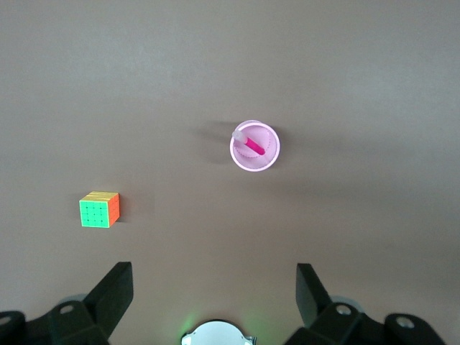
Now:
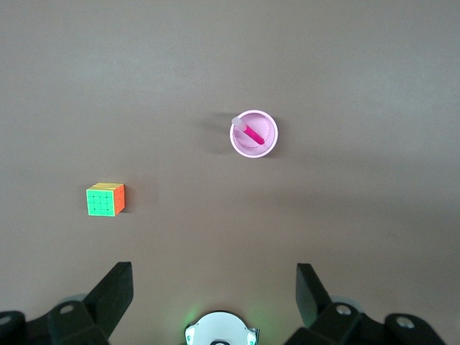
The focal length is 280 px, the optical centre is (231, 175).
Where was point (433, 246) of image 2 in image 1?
[432, 256]
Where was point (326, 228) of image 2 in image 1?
[326, 239]
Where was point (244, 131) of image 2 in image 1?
[245, 143]
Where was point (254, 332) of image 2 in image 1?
[251, 340]
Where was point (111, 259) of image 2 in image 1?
[106, 269]
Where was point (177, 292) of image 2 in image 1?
[174, 302]
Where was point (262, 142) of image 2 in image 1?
[263, 153]
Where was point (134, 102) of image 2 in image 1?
[129, 109]
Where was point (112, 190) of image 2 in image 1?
[106, 200]
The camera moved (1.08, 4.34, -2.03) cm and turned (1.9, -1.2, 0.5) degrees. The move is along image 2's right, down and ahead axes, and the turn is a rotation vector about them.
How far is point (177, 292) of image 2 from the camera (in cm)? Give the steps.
In image 1: (174, 302)
Lens distortion: small
Without the rotation = (174, 302) rotated by (-1.9, 1.2, -0.5) degrees = (180, 313)
Shift in y = 313 − 292 = 21 px
Pixels from centre = 313 − 175 = 138 px
Depth = (focal length × move down − pixels from centre × move ahead) ÷ shift = (280 × 4.34 − 138 × (-2.03)) ÷ 21 = (1215.2 − (-280.14)) ÷ 21 = 1495.34 ÷ 21 = 71.2 cm
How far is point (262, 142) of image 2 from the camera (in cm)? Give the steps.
In image 1: (263, 153)
Lens distortion: small
Without the rotation = (263, 153) rotated by (-1.9, 1.2, -0.5) degrees = (269, 162)
Shift in y = 162 − 142 = 20 px
Pixels from centre = 162 − 175 = -13 px
Depth = (focal length × move down − pixels from centre × move ahead) ÷ shift = (280 × 4.34 − (-13) × (-2.03)) ÷ 20 = (1215.2 − 26.39) ÷ 20 = 1188.81 ÷ 20 = 59.4 cm
